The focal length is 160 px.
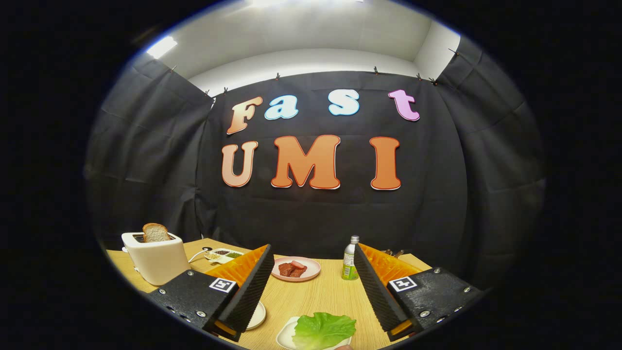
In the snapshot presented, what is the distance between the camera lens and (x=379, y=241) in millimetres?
726

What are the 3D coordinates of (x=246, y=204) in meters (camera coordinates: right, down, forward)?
(-0.435, 0.166, 0.921)

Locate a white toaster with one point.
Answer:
(155, 260)

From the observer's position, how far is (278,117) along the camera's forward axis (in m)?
0.959

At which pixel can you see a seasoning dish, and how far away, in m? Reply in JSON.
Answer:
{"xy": [225, 254], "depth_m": 0.568}

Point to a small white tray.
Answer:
(285, 335)

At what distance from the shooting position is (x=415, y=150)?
0.746m

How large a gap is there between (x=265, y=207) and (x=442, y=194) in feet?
3.303

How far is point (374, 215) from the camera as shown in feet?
2.465

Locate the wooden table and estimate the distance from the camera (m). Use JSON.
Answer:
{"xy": [316, 296], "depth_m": 0.350}

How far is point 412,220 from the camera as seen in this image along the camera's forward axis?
70.5 centimetres

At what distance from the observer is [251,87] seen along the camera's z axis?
1101 mm

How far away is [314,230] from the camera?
2.638 ft

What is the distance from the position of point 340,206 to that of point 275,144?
559 millimetres

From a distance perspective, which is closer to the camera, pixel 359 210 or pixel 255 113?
pixel 359 210

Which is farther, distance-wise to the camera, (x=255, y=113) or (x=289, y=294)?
(x=255, y=113)

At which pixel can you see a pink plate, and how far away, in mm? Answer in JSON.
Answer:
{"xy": [311, 271], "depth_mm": 511}

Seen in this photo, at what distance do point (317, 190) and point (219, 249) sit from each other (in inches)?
24.54

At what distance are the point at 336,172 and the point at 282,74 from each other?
1.158m

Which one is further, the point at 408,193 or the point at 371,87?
the point at 371,87

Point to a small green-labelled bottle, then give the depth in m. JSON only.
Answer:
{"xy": [349, 260], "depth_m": 0.444}

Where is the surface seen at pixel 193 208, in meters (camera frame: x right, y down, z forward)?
(-0.973, 0.246, 0.975)

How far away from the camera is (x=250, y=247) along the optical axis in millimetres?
882
